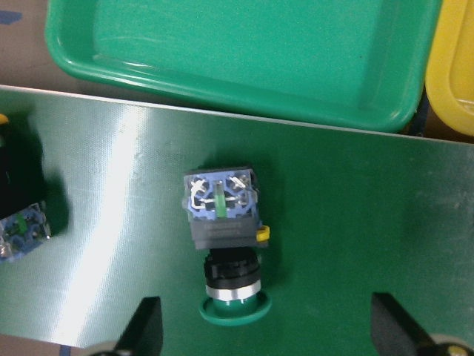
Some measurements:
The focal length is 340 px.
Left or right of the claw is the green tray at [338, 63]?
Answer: right
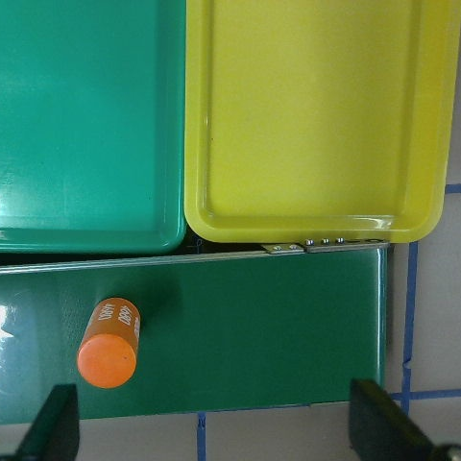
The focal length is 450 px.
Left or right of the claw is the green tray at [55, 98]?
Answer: left
